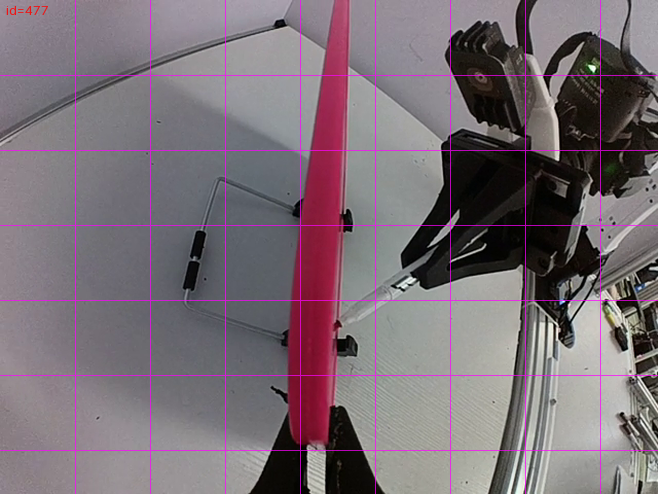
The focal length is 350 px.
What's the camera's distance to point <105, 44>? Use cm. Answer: 35.4 cm
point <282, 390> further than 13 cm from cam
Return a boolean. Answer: true
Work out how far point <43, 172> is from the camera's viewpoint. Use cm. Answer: 28.2 cm
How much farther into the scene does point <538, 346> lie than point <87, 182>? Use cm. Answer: 18.4 cm
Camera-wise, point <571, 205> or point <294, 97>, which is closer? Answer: point <571, 205>
